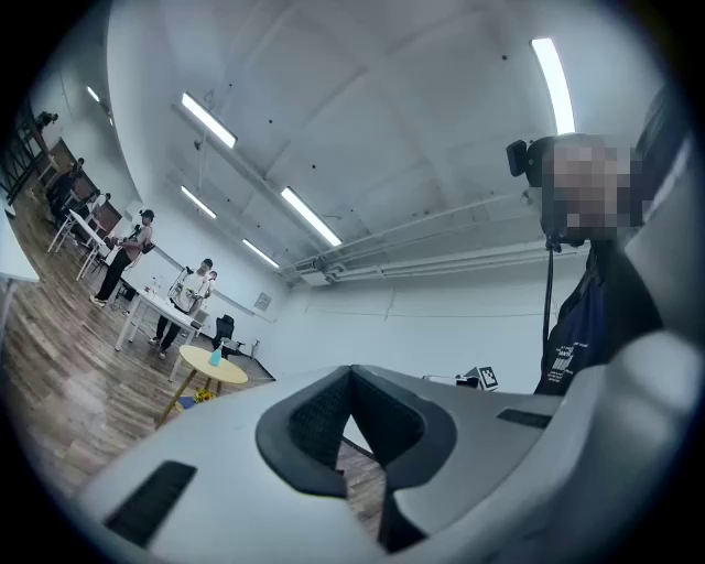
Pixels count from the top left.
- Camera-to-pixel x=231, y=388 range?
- ~2.30 m
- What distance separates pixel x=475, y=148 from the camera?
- ~1.75 m
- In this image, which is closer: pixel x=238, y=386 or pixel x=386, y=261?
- Pixel x=238, y=386
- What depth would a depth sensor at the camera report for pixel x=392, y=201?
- ~3.00 m
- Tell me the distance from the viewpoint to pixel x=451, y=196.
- ~2.53 m
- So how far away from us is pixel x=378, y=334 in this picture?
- ~3.05 m
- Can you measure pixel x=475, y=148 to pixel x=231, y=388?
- ~5.68 m
